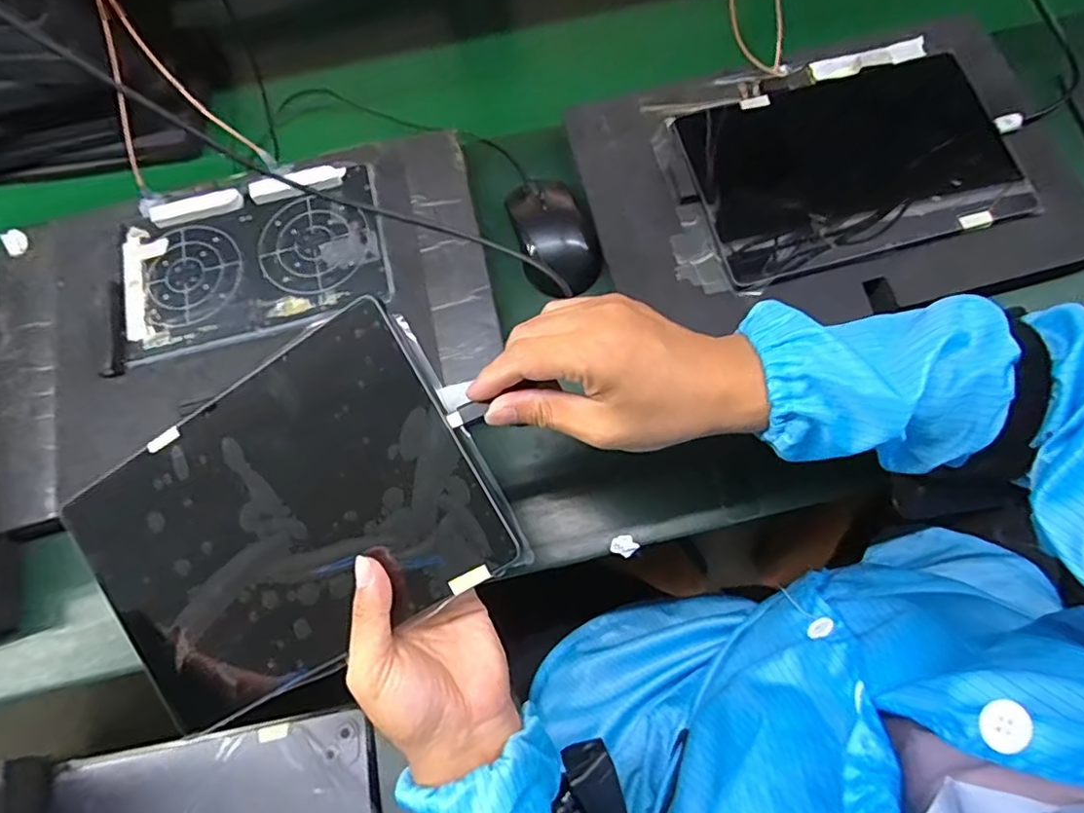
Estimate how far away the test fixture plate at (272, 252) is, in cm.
47.9
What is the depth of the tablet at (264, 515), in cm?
34.5
